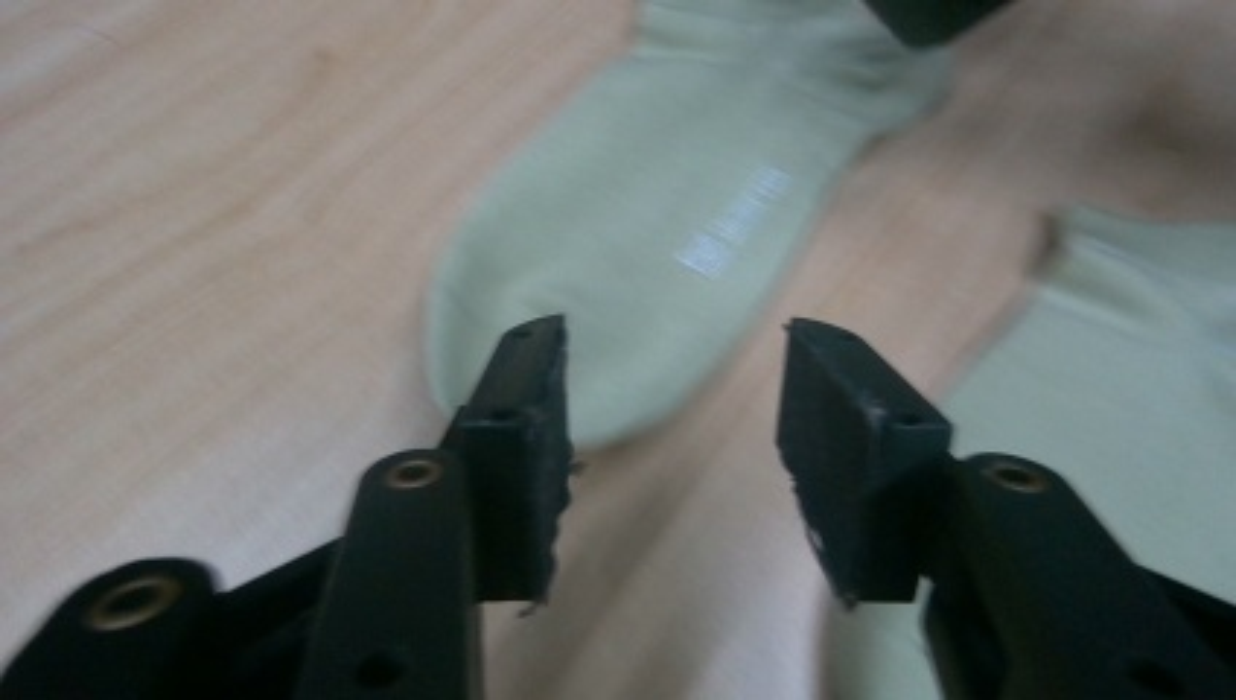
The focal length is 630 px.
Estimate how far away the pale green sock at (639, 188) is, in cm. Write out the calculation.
Real size ~ 8.0 cm
Opposite edges: (556, 120), (766, 292)
Apparent size = sqrt((766 - 556)**2 + (292 - 120)**2) = 271 px
Depth = focal length * real size / apparent size = 630 * 8.0 / 271 = 18.6 cm
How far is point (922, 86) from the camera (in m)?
0.204
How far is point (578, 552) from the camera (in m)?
0.137
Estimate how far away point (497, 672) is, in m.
0.126
